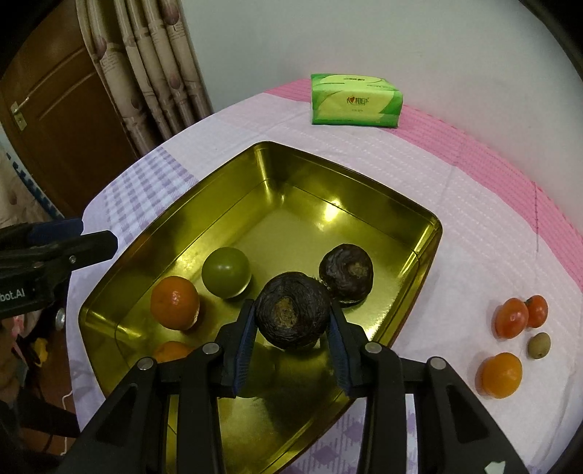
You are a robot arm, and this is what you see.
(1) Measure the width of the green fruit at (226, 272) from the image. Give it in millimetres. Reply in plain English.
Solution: The true width of the green fruit at (226, 272) is 37 millimeters.
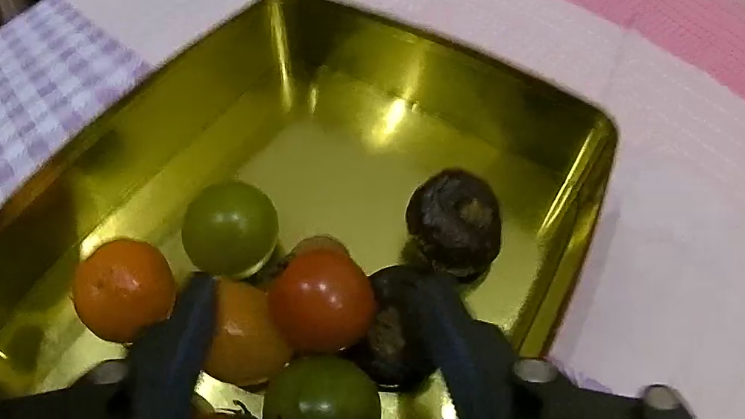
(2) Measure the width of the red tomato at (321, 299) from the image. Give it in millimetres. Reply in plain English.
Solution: The true width of the red tomato at (321, 299) is 30 millimeters.
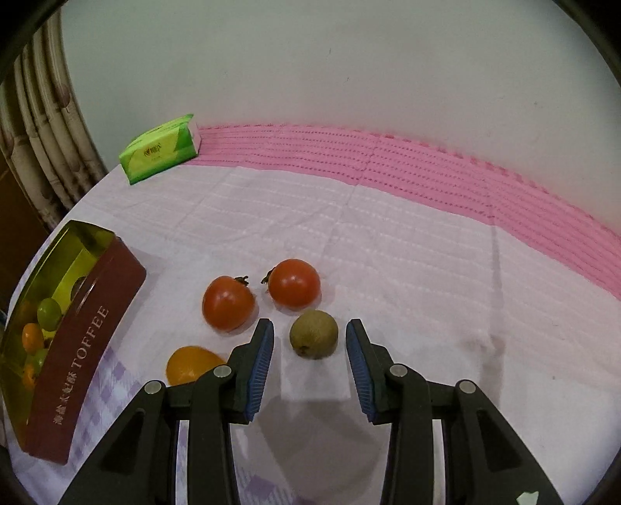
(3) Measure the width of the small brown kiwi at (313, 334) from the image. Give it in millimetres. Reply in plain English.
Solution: The true width of the small brown kiwi at (313, 334) is 26 millimeters.
